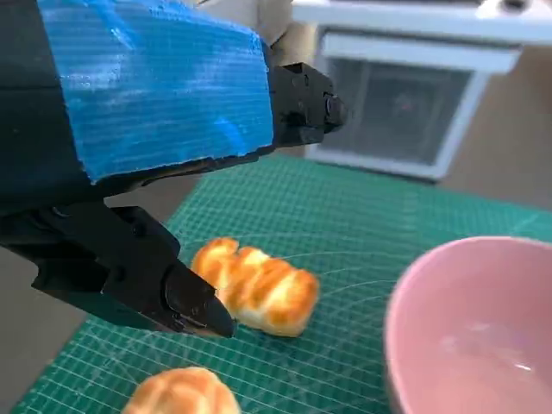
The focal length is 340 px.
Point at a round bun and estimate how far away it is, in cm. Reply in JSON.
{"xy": [183, 394], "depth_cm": 20.9}
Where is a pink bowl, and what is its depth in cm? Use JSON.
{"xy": [473, 323], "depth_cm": 27.1}
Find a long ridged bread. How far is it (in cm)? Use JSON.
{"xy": [257, 287], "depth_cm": 27.0}
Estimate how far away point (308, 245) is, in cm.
36.1
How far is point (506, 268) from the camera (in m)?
0.250
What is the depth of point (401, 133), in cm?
129.0
